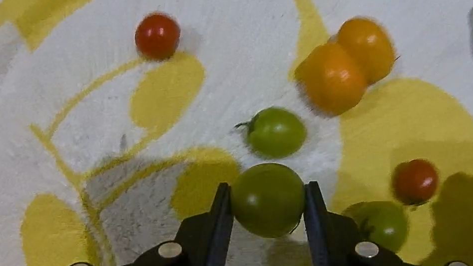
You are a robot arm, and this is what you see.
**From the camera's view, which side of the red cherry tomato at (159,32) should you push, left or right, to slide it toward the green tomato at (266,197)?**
left

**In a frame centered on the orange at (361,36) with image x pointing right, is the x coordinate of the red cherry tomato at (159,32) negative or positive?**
negative

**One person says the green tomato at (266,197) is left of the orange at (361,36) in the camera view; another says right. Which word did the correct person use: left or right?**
left

